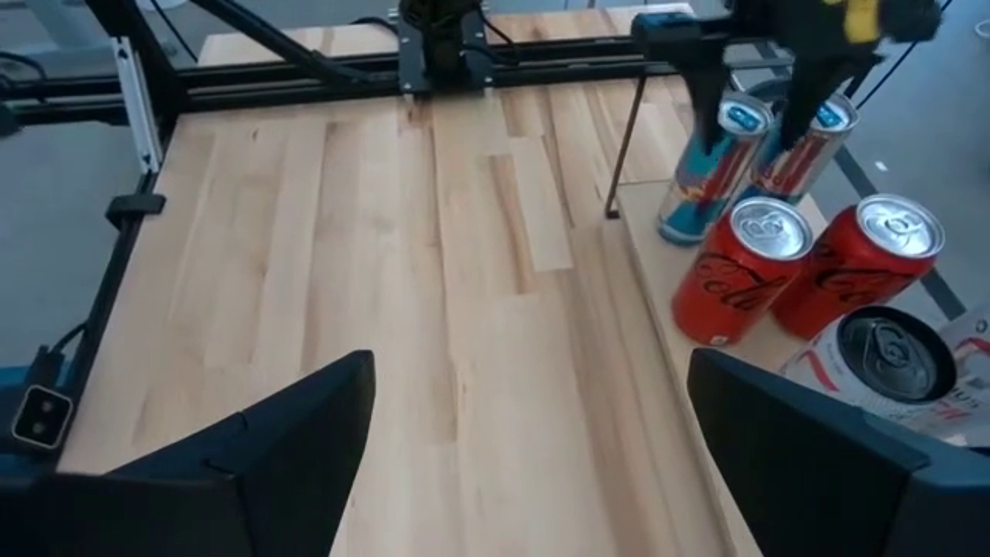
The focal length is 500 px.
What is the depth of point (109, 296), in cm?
50.7
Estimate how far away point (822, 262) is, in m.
0.366
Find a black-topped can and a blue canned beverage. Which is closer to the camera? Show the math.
Black-topped can: pixel (874, 362), depth ~ 24.5 cm
Blue canned beverage: pixel (709, 175), depth ~ 40.1 cm
Compare the depths: 24.5 < 40.1
Answer: black-topped can
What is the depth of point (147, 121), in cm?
60.0
